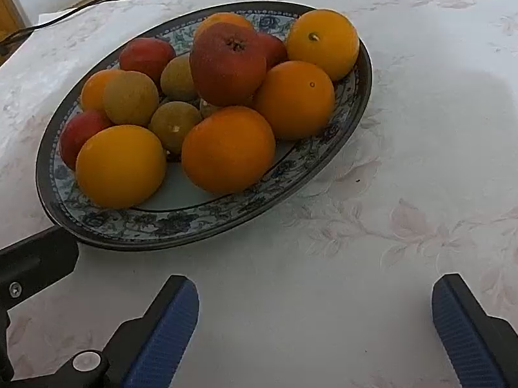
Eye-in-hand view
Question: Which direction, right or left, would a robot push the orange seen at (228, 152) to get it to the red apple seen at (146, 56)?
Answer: left

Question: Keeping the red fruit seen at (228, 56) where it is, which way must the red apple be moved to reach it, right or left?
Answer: right

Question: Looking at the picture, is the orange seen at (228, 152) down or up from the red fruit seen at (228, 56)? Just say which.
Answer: down

